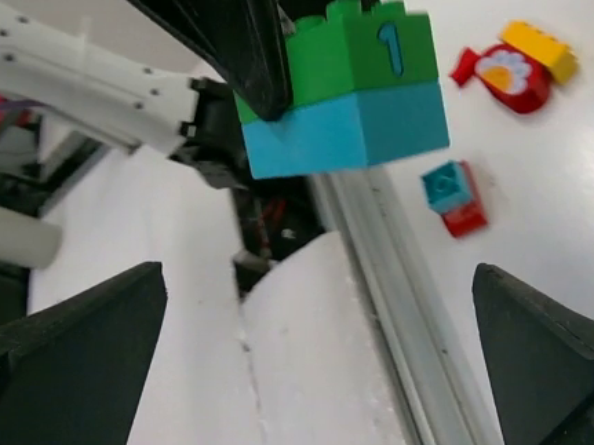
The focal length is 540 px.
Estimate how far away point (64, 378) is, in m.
0.10
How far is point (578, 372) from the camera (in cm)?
8.3
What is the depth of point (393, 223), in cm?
51.3
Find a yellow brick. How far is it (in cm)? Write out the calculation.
Position in the image: (542, 47)
Opposite edges: (510, 24), (573, 72)
Size in the image = √((573 - 510)² + (72 - 24)²) = 79 px
Actual size ≈ 6.8 cm
Depth = focal length × actual size / size in the image = 540 × 6.8 / 79 = 46.5 cm
